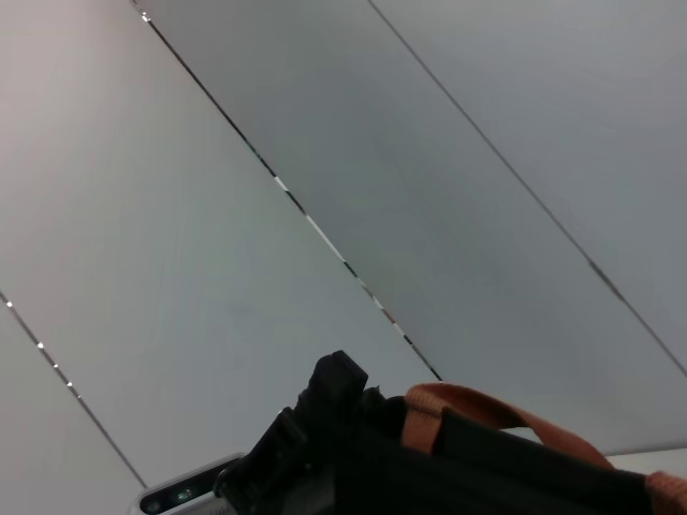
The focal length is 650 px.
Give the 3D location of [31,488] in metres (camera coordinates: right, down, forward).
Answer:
(-0.381, 0.275, 0.784)

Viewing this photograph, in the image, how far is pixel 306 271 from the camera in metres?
0.961

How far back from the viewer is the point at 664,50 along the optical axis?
0.471 m

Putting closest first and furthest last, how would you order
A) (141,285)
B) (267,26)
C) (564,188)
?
1. (564,188)
2. (267,26)
3. (141,285)

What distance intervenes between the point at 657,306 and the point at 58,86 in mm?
842

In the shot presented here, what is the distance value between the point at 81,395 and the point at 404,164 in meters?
0.498

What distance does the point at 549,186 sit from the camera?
61.3 centimetres

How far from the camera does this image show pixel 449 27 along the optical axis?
59.7cm

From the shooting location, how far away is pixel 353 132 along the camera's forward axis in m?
0.786

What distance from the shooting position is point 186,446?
844 millimetres

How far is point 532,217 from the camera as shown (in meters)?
0.649

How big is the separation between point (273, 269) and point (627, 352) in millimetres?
494

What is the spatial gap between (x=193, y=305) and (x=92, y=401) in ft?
0.575

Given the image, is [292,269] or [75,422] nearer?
[75,422]

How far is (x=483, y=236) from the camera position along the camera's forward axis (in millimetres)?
716

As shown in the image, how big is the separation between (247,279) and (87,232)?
0.225 m

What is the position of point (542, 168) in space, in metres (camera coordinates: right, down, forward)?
(0.178, -0.084, 0.607)

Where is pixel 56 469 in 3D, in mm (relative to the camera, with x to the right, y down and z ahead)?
(-357, 256, 797)

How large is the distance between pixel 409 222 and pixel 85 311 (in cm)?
44.2

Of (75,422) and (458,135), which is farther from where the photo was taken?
(75,422)

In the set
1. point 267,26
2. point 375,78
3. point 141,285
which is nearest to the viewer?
point 375,78

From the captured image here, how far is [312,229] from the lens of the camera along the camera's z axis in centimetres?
98.5

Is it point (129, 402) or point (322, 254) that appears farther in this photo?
point (322, 254)
